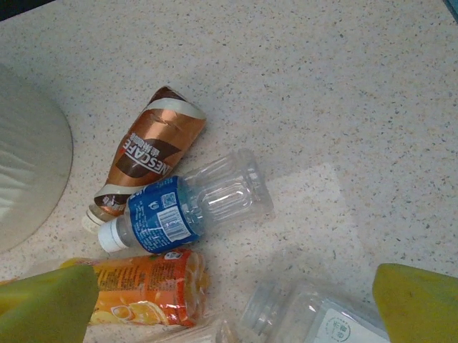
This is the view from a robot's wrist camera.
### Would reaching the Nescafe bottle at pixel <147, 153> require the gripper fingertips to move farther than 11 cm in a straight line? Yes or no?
yes

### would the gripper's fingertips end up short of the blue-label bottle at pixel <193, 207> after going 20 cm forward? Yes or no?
no

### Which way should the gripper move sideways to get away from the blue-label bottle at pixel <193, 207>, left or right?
right

